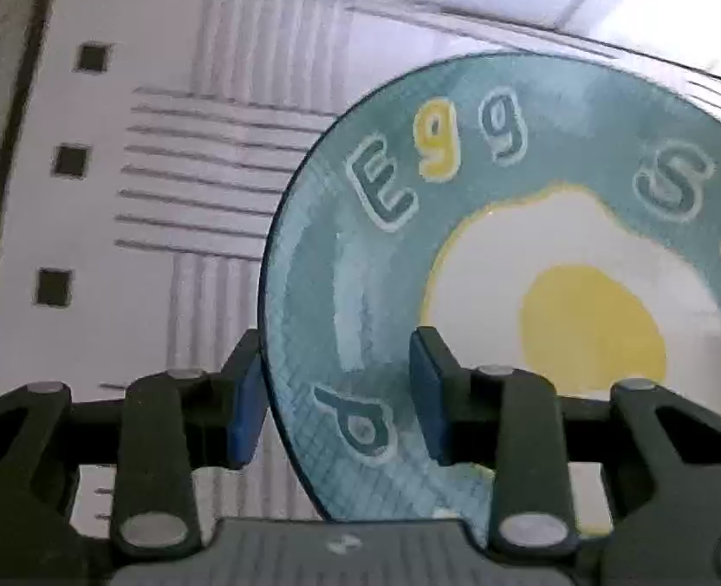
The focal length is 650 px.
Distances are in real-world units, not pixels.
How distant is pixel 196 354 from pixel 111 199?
79 mm

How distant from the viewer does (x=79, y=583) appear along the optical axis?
55 mm

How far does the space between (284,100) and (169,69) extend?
6.0 cm

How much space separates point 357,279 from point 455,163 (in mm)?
50

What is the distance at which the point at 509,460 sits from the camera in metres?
0.08

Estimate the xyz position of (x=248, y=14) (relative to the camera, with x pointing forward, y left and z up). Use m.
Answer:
(0.319, 0.059, 0.146)

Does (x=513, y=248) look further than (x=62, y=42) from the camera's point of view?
No

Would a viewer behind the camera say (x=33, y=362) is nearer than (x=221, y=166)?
Yes

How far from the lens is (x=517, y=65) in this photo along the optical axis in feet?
0.65

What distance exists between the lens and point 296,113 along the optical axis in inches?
12.43

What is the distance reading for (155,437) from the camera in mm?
83

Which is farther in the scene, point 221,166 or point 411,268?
point 221,166

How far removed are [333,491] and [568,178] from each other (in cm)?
12.6

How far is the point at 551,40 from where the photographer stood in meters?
0.38

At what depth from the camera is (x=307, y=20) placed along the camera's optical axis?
32.9 centimetres

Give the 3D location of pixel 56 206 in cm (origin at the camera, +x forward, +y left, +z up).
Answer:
(26.6, 13.5, 3.5)

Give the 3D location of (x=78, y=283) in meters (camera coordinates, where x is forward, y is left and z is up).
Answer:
(0.262, 0.120, 0.001)

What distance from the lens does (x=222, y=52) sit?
310 mm

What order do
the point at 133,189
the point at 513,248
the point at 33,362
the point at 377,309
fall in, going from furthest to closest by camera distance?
the point at 133,189 → the point at 33,362 → the point at 513,248 → the point at 377,309

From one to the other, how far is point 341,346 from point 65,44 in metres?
0.23

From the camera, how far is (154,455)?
0.257ft

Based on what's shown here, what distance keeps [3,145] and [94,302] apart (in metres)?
0.09

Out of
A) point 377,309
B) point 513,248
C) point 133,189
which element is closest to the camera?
point 377,309
